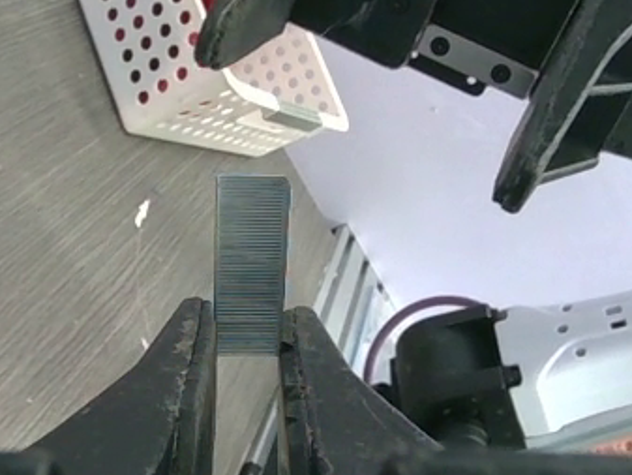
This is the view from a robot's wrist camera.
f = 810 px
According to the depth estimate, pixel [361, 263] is 0.82 m from the camera.
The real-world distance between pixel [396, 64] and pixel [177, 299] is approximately 0.28 m.
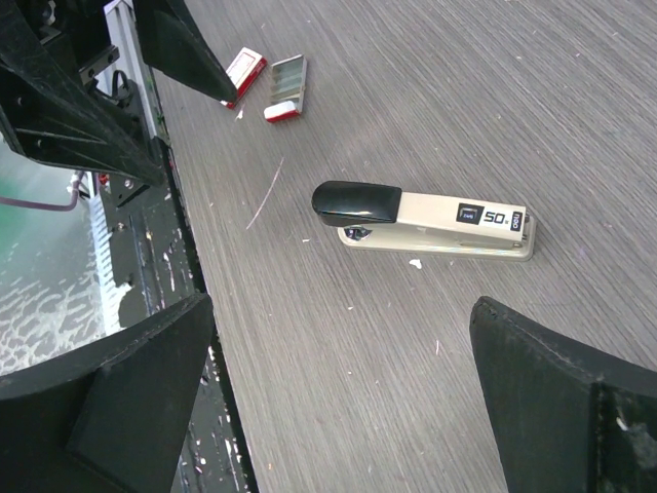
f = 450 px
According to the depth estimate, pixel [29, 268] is 0.61 m from the camera.
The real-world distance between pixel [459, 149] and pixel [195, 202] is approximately 0.28 m.
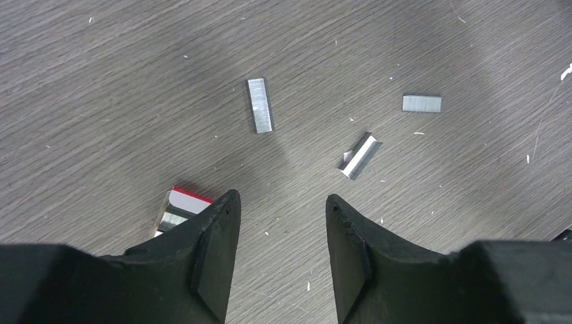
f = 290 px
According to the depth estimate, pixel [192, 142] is 0.19 m from the camera.
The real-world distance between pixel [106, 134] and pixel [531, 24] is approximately 0.34 m.
